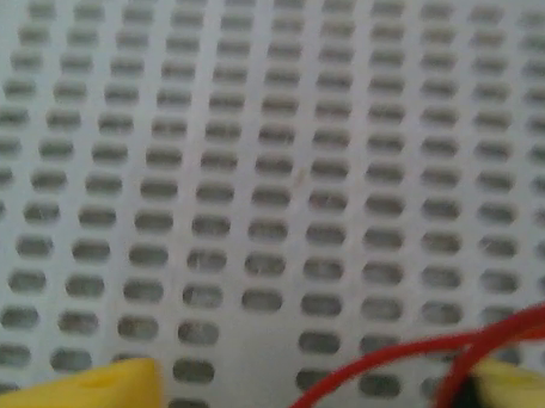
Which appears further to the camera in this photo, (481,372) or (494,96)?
(494,96)

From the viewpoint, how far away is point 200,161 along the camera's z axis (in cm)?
13.3

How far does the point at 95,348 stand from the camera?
0.393 feet

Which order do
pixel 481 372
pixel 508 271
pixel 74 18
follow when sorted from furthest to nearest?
1. pixel 74 18
2. pixel 508 271
3. pixel 481 372

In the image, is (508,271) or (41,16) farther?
(41,16)

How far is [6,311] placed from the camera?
0.408 ft

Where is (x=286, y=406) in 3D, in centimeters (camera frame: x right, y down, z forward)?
(0.3, 5.0, 11.4)

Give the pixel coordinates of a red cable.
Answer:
(362, 363)

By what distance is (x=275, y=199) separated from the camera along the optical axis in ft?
0.42

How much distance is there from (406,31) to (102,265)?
11.2 centimetres

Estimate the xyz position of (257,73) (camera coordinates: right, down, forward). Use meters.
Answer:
(-0.004, -0.039, 0.141)

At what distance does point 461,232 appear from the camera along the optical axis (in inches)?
4.91

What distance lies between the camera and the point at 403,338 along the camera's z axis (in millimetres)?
118

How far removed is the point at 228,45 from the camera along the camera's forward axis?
0.14 metres

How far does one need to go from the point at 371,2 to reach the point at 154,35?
0.07m

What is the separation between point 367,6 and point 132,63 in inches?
2.95

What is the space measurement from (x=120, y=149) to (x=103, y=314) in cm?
4.6

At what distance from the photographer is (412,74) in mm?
139
